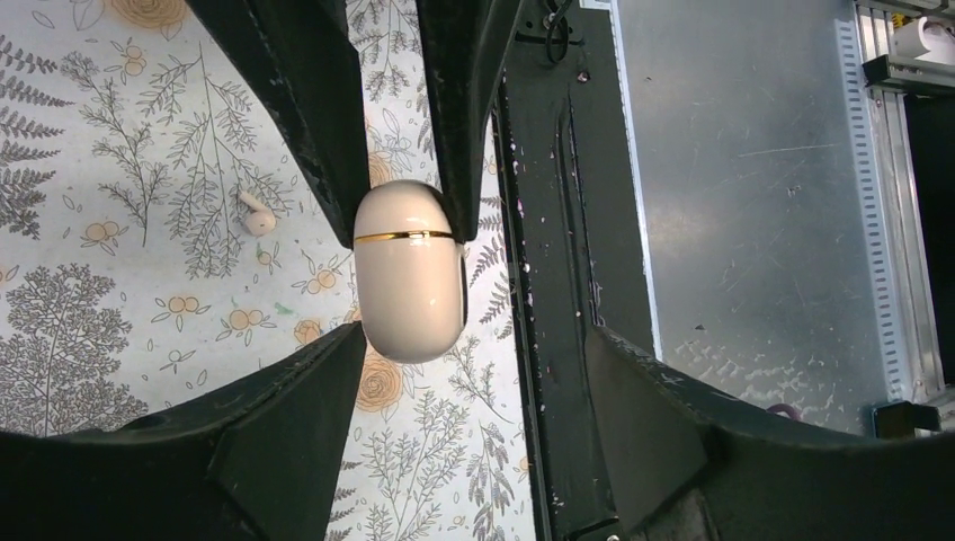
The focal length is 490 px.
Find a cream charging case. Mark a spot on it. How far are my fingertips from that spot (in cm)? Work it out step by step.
Where the fingertips would meet: at (472, 336), depth: about 14.9 cm
Cream charging case: at (409, 254), depth: about 10.4 cm
Forward = object depth - fingertip depth = 10.4 - 14.9 = -4.5 cm
Right of the fingertips: about -1.3 cm
Down from the fingertips: about -2.3 cm
Straight-line distance = sqrt(forward^2 + right^2 + down^2) = sqrt((-4.5)^2 + (-1.3)^2 + (-2.3)^2) = 5.2 cm
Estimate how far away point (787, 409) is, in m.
0.50
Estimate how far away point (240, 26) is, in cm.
8.3
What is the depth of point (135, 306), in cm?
29.1
